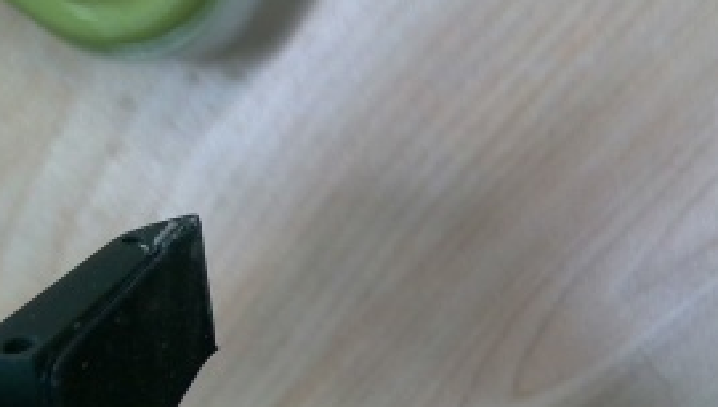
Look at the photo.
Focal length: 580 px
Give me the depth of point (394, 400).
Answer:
About 15.3 centimeters
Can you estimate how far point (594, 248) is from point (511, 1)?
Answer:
About 6.3 centimeters
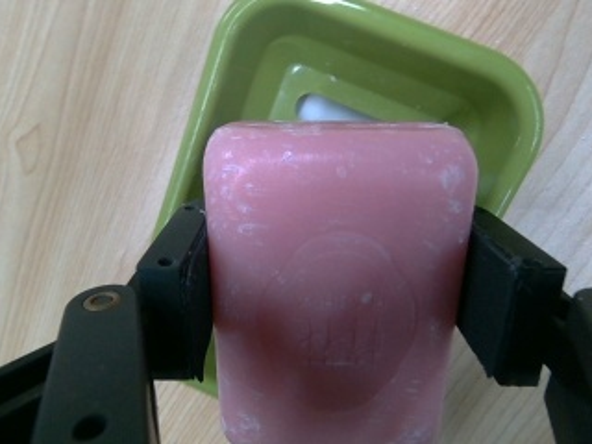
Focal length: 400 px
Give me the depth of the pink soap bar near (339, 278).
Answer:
About 7.2 centimeters
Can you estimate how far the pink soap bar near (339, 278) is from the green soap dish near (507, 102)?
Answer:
About 7.1 centimeters
